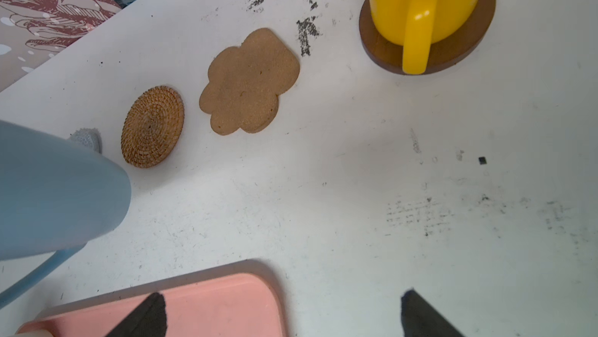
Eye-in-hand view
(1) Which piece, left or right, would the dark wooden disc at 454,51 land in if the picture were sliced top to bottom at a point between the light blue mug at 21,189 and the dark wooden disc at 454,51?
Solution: Right.
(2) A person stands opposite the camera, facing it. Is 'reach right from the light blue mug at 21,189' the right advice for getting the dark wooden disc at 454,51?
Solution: No.
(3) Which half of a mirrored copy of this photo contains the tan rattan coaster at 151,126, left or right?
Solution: Right.
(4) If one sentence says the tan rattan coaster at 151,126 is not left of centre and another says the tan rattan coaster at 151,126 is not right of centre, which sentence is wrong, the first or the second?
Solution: The first.
